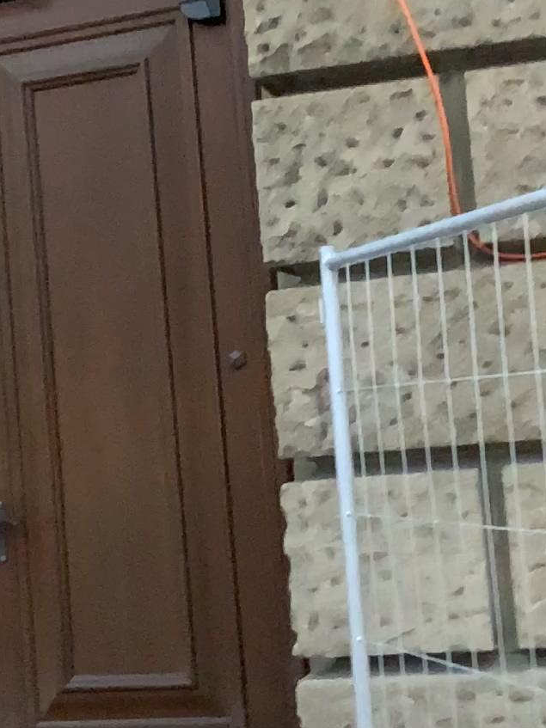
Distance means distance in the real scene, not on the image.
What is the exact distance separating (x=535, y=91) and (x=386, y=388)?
854 mm

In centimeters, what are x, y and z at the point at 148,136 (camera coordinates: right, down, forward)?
(-41, -75, 453)

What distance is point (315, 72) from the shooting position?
3526mm

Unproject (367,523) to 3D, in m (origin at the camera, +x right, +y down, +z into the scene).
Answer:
(0.24, 0.40, 3.43)

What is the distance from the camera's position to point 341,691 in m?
3.58

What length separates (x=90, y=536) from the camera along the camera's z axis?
461 centimetres

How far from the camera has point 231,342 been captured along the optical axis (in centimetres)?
446

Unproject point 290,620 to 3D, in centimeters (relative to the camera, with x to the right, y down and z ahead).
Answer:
(5, 69, 371)

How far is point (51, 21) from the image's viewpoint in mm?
4681

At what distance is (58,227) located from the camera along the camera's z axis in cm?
465

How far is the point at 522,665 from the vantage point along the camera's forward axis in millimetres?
3115

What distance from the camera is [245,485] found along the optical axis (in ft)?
14.6

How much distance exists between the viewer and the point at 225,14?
439 cm
